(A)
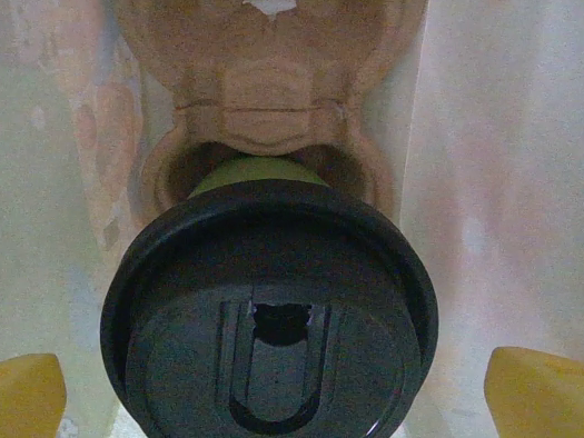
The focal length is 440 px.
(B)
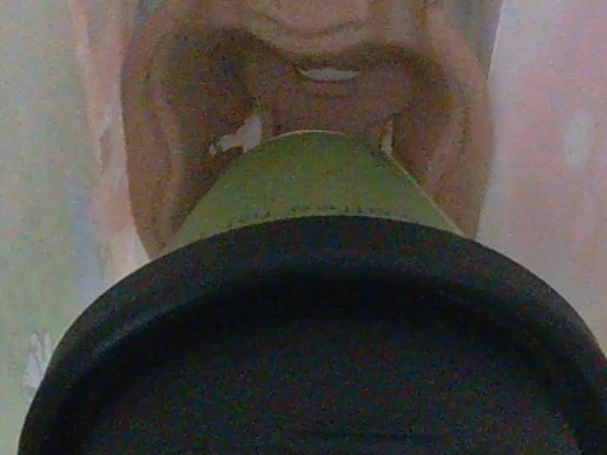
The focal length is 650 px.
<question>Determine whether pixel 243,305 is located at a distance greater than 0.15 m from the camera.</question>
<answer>no</answer>
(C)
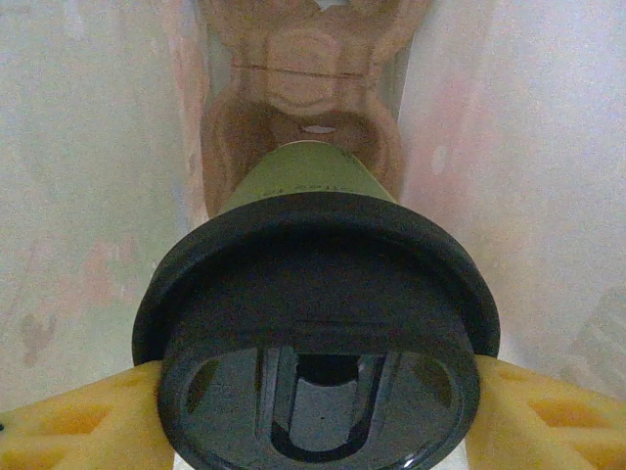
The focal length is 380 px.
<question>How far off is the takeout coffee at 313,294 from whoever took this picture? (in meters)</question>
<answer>0.072 m</answer>
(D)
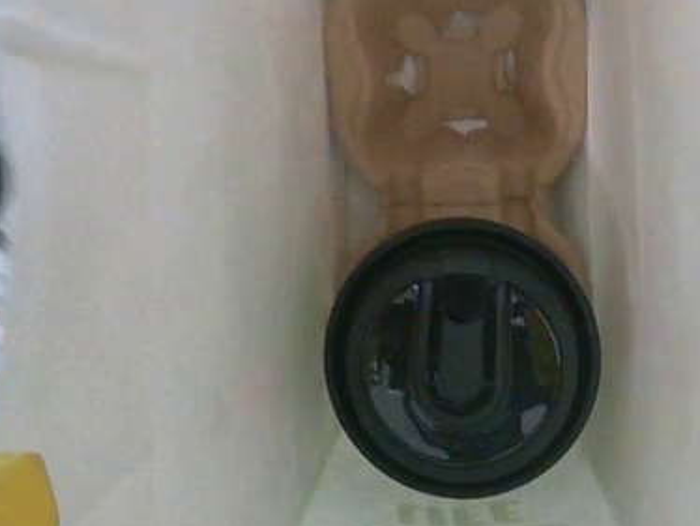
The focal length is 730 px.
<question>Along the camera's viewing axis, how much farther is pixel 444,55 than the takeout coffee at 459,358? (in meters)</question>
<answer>0.106 m</answer>
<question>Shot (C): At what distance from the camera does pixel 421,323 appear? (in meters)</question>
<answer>0.071 m</answer>
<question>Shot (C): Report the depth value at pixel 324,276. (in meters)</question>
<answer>0.075 m</answer>
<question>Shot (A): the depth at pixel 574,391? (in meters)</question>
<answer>0.073 m</answer>
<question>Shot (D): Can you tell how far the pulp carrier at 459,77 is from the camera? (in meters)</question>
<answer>0.327 m</answer>
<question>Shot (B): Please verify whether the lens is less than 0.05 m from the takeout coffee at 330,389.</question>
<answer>no</answer>
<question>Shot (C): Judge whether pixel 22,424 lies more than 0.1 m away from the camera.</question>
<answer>no</answer>
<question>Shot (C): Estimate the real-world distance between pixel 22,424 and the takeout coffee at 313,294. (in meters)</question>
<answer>0.054 m</answer>
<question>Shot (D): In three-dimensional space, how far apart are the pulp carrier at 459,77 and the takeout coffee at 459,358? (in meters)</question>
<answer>0.156 m</answer>
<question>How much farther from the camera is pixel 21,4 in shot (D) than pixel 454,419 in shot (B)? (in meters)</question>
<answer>0.030 m</answer>
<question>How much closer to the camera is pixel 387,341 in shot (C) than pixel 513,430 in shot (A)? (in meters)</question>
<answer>0.022 m</answer>
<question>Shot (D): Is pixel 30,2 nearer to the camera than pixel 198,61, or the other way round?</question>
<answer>pixel 30,2</answer>
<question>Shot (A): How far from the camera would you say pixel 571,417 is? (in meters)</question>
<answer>0.072 m</answer>
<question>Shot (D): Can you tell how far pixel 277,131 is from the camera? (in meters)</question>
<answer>0.229 m</answer>
